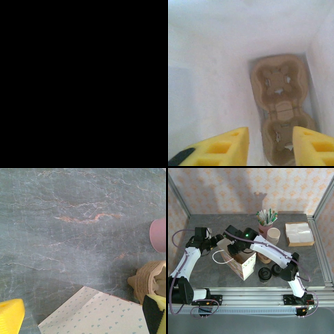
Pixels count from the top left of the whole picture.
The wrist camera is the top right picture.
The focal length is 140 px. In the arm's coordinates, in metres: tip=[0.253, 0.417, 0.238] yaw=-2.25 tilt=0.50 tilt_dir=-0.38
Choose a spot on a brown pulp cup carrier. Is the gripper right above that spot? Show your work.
Brown pulp cup carrier: pixel (279, 103)
Spot straight below the gripper: (284, 100)
Gap right in the picture ≈ -0.011 m
Gap up in the picture ≈ -0.006 m
Picture right, in the arm's axes = (cos(yaw), sin(yaw)) = (cos(-2.25), sin(-2.25)) = (-0.628, -0.778)
Picture up, in the arm's axes = (-sin(yaw), cos(yaw)) = (0.778, -0.628)
Move = gap right × picture right + gap up × picture up = -0.011 × (-0.628, -0.778) + (-0.006) × (0.778, -0.628) = (0.002, 0.012) m
Goal = tip + move = (0.253, 0.417) + (0.002, 0.012) = (0.255, 0.429) m
Distance to move = √(0.002² + 0.012²) = 0.012 m
Lined up (within 0.02 m)? 0.012 < 0.02, so yes
